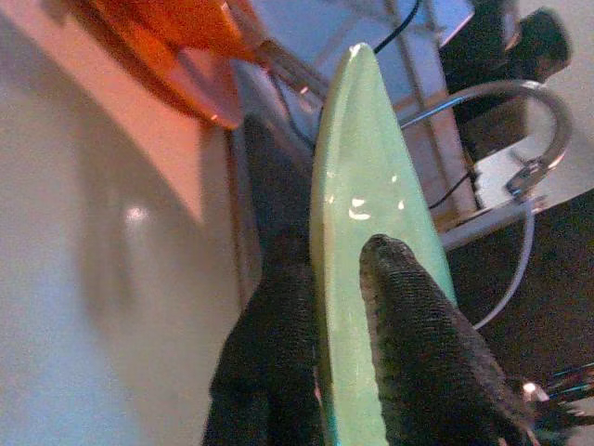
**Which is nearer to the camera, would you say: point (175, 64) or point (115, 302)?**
Point (115, 302)

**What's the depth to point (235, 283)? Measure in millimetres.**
215 mm

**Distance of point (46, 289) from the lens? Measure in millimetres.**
114 mm

